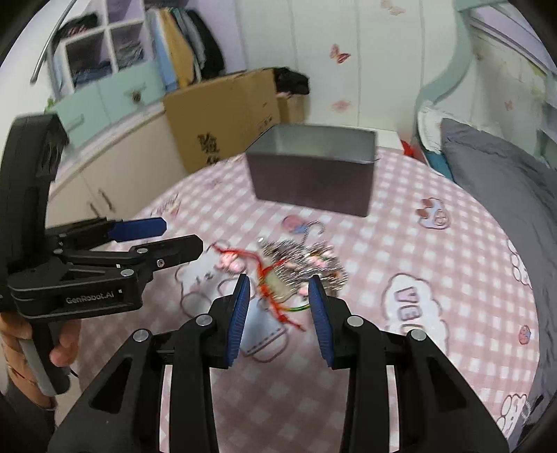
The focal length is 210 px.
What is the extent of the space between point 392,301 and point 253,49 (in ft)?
5.047

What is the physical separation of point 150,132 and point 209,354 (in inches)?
41.06

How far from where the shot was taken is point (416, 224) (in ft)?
0.675

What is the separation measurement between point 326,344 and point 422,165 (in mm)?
336

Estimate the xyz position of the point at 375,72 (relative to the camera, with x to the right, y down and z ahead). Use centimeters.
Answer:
(58.2, -91.7, 94.0)

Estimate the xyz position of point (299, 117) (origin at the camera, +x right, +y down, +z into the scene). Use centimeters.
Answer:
(13.7, -68.5, 122.0)

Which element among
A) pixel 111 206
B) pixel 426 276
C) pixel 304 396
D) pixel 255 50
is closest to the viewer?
pixel 304 396

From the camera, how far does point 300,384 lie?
4.70 inches

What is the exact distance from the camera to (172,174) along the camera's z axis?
3.264 feet

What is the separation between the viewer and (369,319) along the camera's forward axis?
14.6cm

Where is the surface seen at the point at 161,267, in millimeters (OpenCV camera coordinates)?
(-69, 24, 114)

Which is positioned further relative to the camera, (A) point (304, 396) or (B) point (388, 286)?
(B) point (388, 286)

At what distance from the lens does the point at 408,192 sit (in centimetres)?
24.4

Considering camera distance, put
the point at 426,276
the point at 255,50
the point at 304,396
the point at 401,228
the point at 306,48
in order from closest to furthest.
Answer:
the point at 304,396
the point at 426,276
the point at 401,228
the point at 306,48
the point at 255,50

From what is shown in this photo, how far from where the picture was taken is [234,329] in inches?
3.15

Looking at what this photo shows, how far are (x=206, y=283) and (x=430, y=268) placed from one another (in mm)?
214

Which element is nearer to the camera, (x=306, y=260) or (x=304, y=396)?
(x=304, y=396)

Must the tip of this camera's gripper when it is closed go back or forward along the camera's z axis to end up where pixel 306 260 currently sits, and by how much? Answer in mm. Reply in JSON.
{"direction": "forward", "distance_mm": 51}

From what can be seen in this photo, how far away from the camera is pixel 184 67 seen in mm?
833

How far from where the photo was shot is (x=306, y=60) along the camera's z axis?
3.391 ft

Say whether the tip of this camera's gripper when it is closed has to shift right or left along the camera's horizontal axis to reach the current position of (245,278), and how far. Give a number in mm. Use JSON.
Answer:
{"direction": "left", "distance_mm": 19}

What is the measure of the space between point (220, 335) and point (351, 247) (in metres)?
0.158

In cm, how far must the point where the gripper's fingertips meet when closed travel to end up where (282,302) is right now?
4.7

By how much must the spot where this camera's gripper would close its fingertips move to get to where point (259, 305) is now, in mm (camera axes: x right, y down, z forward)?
(-16, 28, 41)

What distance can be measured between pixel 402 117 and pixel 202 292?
4.754ft

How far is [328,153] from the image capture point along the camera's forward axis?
284 mm

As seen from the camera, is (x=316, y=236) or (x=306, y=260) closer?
(x=306, y=260)
